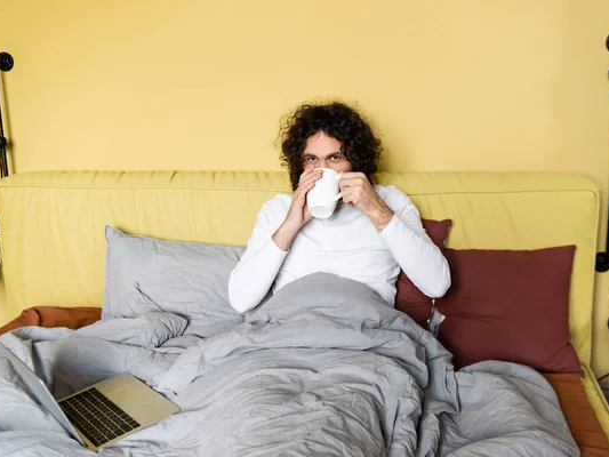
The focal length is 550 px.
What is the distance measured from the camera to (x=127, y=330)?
1.57 meters

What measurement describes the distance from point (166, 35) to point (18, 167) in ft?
2.66

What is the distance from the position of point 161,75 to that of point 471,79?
43.4 inches

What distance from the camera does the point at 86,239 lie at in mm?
1959

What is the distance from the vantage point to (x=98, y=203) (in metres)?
1.95

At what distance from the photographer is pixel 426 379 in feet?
4.18

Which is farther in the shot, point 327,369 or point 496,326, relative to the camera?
point 496,326

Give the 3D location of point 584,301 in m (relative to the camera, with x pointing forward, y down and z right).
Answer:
(1.71, 0.23, 0.87)

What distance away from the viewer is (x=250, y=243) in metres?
1.67

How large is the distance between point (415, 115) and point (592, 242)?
70 centimetres

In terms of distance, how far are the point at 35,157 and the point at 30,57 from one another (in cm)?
38

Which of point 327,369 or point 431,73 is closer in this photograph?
point 327,369

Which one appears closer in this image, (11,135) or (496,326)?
(496,326)

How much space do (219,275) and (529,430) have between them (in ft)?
3.29

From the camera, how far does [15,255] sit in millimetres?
2003

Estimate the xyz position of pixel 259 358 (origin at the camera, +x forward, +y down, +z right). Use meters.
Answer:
(1.27, 0.30, -0.10)

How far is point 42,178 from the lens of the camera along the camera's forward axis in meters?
2.00

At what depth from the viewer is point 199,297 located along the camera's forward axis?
1.71 meters

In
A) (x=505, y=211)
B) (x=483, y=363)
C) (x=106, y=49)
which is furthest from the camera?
(x=106, y=49)

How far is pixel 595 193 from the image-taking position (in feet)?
5.61

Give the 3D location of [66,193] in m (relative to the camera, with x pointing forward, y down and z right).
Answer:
(1.97, -0.12, -0.84)

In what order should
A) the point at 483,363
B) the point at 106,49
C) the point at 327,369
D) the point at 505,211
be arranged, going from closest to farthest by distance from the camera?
the point at 327,369 → the point at 483,363 → the point at 505,211 → the point at 106,49

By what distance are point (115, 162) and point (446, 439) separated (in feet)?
5.17
